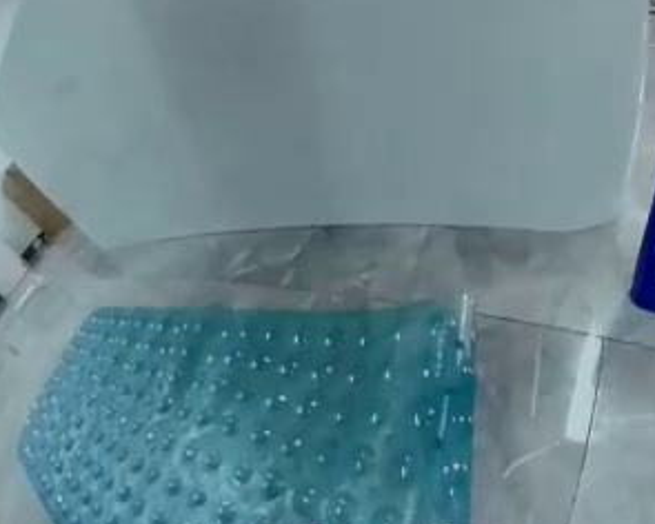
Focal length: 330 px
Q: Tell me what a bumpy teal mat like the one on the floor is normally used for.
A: It is normally used to give feet a better grip and help prevent slipping on a wet surface.
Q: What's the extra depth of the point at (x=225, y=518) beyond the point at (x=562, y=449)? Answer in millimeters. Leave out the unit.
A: 67
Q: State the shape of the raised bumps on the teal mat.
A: Round domes
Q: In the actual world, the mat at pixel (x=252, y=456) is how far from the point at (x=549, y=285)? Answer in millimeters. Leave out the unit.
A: 332
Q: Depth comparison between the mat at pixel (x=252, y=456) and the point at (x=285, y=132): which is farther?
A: point at (x=285, y=132)
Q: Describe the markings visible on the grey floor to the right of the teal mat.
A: The floor has thin dark straight lines across it, along with shiny white reflections.
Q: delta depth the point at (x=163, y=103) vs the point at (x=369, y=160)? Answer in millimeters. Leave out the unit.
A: 91
